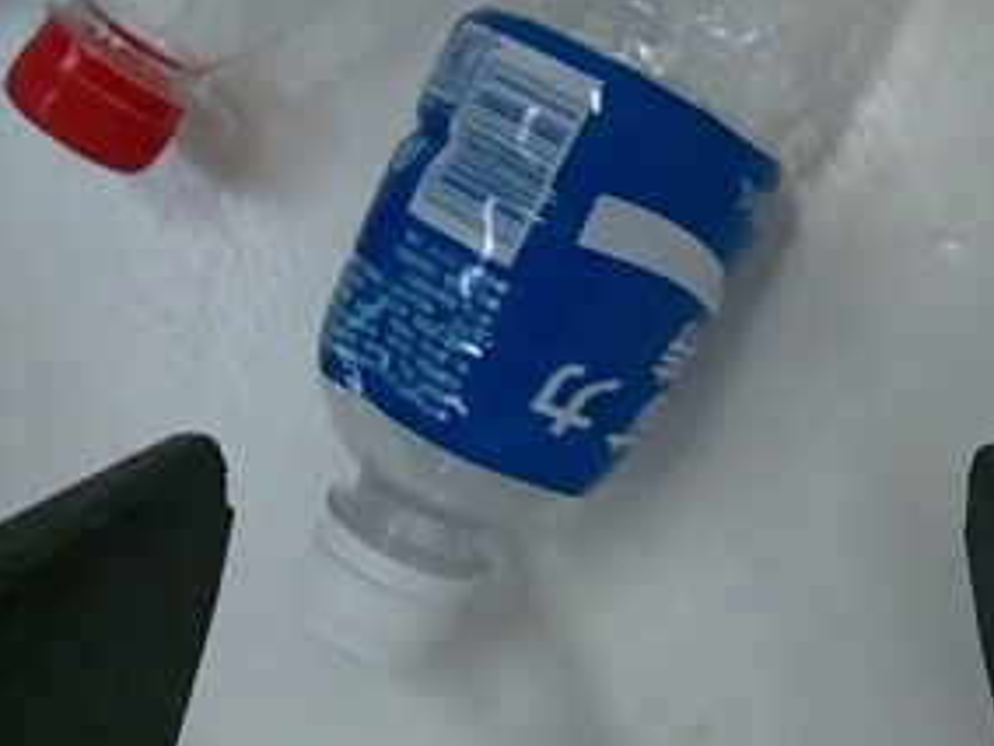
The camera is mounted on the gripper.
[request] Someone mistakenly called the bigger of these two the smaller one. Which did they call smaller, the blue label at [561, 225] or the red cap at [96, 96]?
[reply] the blue label
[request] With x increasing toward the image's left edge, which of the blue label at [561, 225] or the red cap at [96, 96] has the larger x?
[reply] the red cap
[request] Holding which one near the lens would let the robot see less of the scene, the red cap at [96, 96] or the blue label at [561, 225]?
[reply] the blue label
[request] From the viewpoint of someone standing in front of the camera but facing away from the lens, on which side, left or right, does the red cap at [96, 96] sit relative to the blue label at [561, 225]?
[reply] left
